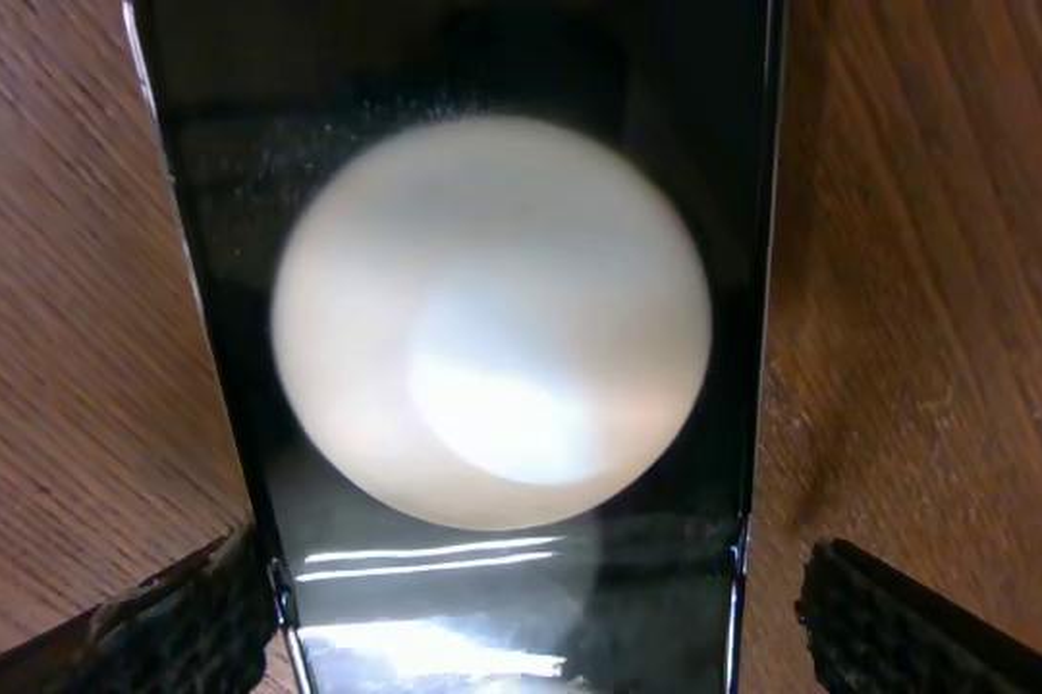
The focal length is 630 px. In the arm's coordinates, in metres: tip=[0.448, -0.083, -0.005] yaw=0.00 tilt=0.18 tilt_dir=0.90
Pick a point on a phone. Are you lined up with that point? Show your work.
Phone: pixel (533, 627)
Spot straight below the gripper: (546, 566)
Error right in the picture: about -0.002 m
Error up in the picture: about -0.012 m
Picture right, in the arm's axes = (cos(yaw), sin(yaw)) = (cos(0.00), sin(0.00)) = (1.000, 0.000)
Picture up, in the arm's axes = (-sin(yaw), cos(yaw)) = (0.000, 1.000)
Move = error right * picture right + error up * picture up = -0.002 * (1.000, 0.000) + (-0.012) * (0.000, 1.000) = (-0.002, -0.012) m
New position = tip + move = (0.448, -0.083) + (-0.002, -0.012) = (0.446, -0.095) m
Distance to move = sqrt((-0.002)^2 + (-0.012)^2) = 0.012 m
Lined up (within 0.02 m)? 0.012 < 0.02, so yes
